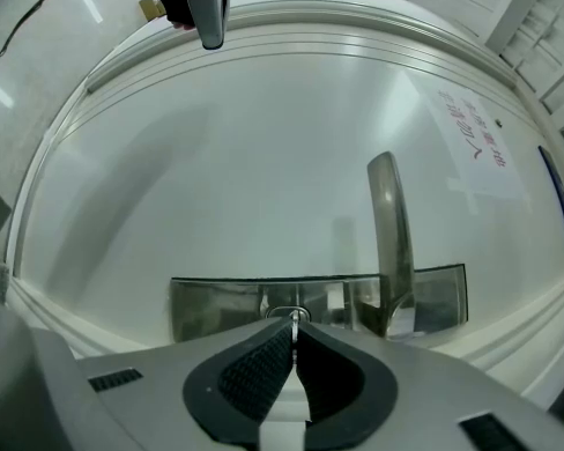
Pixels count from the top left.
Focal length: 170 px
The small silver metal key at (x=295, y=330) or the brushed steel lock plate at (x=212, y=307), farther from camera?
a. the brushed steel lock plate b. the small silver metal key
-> a
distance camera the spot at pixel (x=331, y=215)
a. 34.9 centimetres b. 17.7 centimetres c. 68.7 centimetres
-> b
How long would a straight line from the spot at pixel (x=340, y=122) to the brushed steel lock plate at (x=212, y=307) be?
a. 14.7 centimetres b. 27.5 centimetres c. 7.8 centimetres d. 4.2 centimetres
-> b
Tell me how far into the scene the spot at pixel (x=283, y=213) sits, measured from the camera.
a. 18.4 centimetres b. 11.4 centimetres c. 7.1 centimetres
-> a
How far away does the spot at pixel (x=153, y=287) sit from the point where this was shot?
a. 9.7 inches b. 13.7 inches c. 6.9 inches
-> c
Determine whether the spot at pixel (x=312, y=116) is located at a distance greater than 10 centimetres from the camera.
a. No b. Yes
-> b
